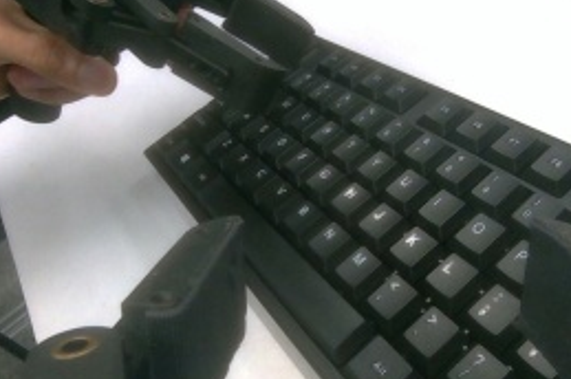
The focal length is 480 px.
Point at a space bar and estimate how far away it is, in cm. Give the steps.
Position in the image: (311, 298)
Endpoints: (266, 282), (296, 253)
Apparent size = sqrt((296 - 266)**2 + (282 - 253)**2) = 42 px
True size ~ 1.6 cm
Depth = focal length * true size / apparent size = 480 * 1.6 / 42 = 18.3 cm
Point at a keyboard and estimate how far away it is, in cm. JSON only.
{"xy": [389, 186], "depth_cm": 19.6}
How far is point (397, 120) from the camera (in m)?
0.220
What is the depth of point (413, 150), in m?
0.204
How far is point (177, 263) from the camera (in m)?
0.080
